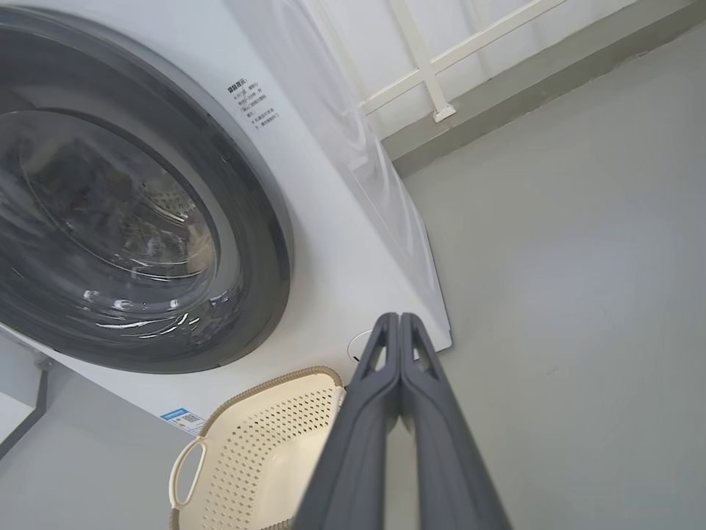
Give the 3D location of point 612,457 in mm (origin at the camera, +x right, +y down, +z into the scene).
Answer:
(284, 212, 366)

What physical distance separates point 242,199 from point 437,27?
38.05 inches

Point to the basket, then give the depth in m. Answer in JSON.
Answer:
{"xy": [264, 411], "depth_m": 0.621}

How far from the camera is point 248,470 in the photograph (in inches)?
24.45

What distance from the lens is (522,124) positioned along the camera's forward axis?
1.012 meters

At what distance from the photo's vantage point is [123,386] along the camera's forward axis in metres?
0.651

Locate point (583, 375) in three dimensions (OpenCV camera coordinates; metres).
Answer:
(0.301, 0.144, 0.444)

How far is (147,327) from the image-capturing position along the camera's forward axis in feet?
1.751

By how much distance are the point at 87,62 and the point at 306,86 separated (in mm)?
204

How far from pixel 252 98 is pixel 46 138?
0.240 m

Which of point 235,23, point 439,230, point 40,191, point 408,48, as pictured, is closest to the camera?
point 235,23

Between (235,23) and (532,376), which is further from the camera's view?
(532,376)

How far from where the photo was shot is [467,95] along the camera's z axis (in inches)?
45.68

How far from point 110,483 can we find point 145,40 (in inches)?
37.72

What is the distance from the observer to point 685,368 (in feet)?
1.249

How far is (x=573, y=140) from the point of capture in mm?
825

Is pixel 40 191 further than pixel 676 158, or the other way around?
pixel 676 158

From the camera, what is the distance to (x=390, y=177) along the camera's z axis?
0.669 m
